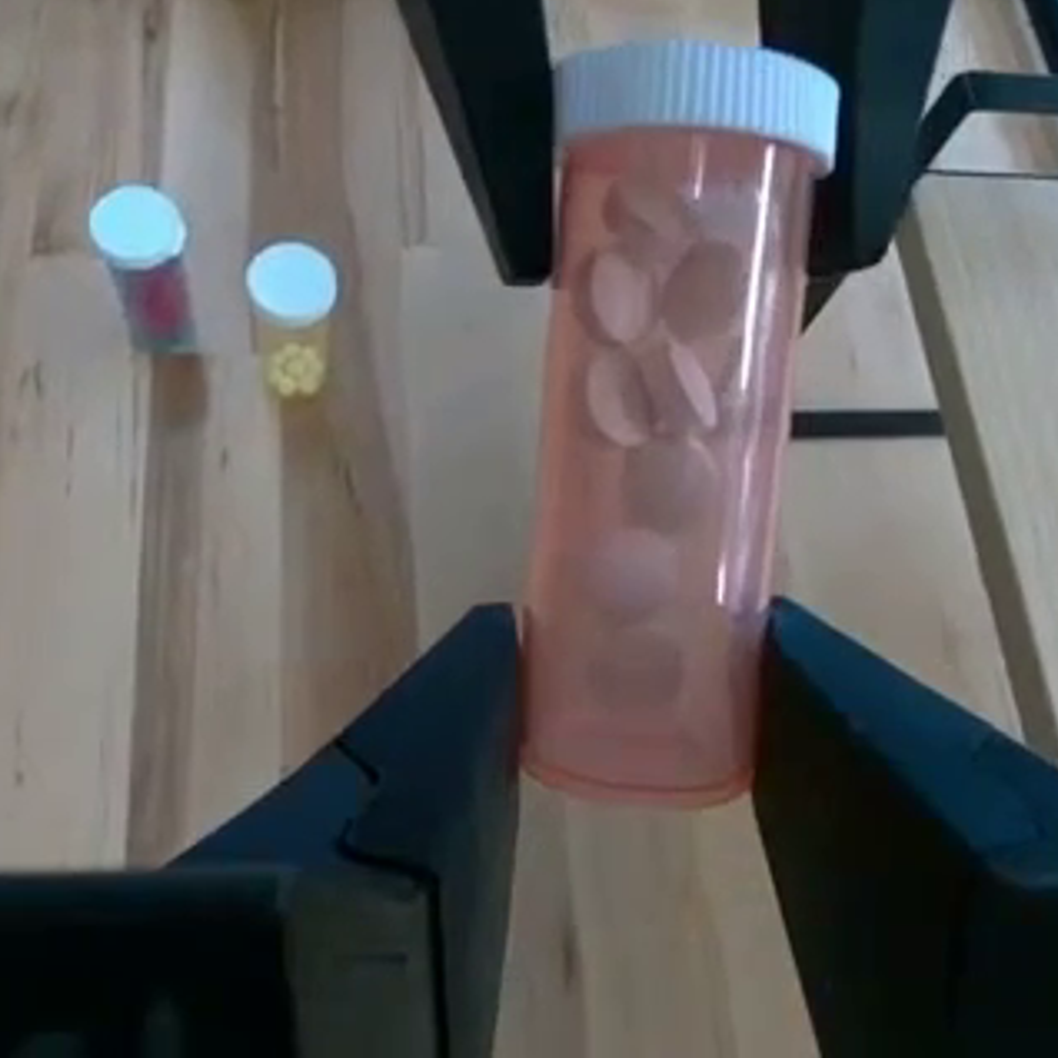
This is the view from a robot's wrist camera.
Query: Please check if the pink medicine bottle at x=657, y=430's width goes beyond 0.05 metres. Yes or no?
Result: No.
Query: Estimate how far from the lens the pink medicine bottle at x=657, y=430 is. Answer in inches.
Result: The depth is 4.0 inches.
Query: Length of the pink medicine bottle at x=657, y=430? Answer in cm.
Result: Approximately 7.0 centimetres.
